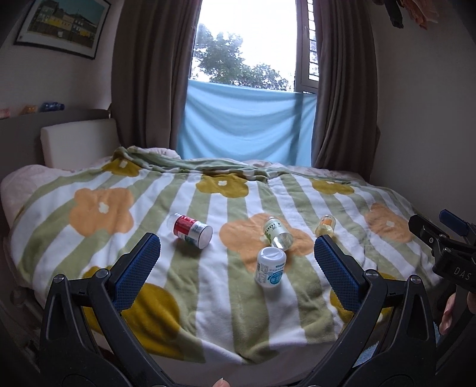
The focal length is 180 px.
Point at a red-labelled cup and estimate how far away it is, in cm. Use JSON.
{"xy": [192, 230], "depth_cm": 44.9}
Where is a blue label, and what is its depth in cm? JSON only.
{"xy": [270, 267], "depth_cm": 34.1}
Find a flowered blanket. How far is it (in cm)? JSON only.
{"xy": [214, 295], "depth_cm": 33.3}
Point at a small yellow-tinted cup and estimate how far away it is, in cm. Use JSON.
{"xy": [326, 225], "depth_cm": 51.5}
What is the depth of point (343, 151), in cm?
126.9
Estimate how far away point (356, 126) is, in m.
1.188
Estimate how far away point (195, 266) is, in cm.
39.6
